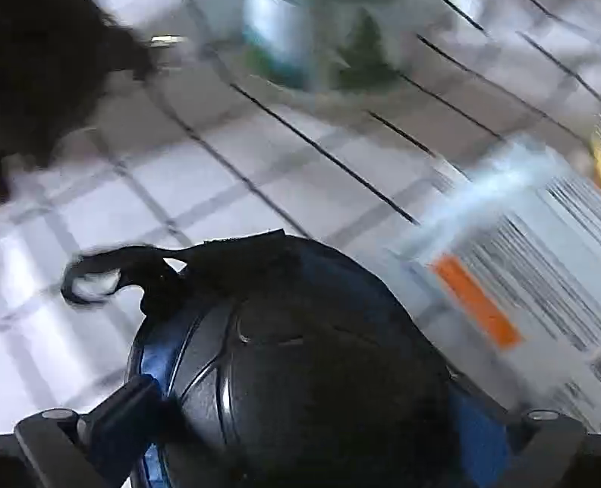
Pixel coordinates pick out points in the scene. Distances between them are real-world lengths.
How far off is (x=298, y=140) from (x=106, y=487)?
0.694ft

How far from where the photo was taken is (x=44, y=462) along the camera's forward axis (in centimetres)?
7.1

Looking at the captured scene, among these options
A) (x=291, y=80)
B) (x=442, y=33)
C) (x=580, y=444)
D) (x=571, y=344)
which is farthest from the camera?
(x=442, y=33)

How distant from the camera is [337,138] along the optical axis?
0.864ft

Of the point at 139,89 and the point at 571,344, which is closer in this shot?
the point at 571,344

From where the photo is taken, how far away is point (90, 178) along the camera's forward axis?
245 millimetres

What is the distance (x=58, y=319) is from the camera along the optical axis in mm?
193

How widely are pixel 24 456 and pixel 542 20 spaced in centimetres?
34.4

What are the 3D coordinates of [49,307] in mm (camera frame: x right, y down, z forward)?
(-94, 24, 197)

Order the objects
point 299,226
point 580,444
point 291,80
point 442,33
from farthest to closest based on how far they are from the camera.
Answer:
point 442,33
point 291,80
point 299,226
point 580,444

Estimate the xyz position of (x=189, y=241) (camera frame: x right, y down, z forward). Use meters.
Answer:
(-0.044, -0.001, 0.220)

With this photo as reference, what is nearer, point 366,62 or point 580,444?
point 580,444

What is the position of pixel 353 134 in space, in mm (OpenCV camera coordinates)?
(25, -52, 266)

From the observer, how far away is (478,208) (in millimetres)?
198

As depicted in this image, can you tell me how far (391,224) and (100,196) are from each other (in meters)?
0.125

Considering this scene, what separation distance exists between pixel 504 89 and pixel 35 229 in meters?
0.251

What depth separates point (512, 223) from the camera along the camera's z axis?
192mm

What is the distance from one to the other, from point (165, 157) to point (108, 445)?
0.584 ft

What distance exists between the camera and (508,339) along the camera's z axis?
0.553ft

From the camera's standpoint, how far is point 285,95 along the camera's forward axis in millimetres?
266

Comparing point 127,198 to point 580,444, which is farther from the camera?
point 127,198

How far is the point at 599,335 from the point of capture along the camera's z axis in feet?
0.529

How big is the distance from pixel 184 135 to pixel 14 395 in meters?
0.146
